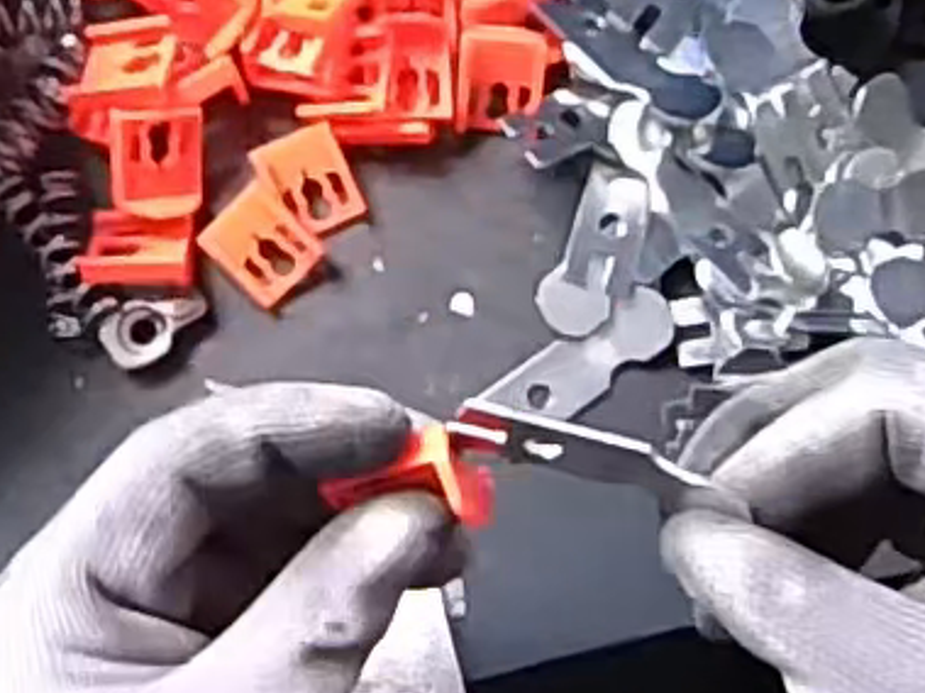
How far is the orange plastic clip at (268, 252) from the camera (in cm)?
39.2
